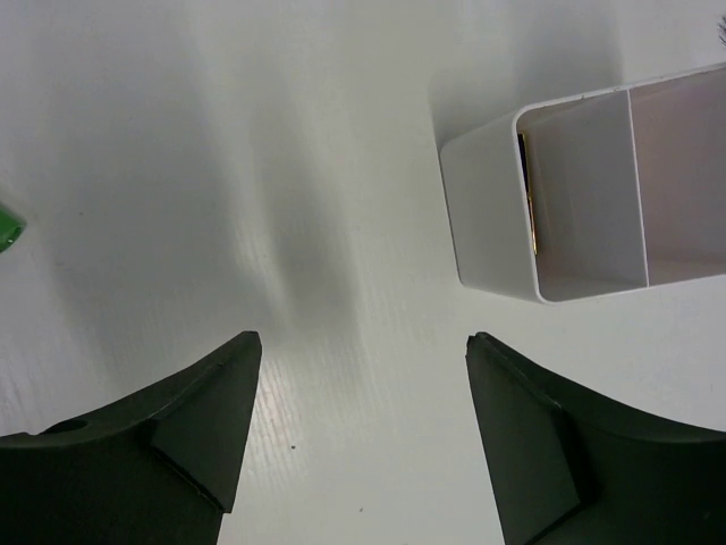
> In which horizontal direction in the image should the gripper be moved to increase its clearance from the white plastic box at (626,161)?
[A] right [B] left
B
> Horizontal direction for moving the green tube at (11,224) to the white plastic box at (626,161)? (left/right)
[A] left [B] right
B
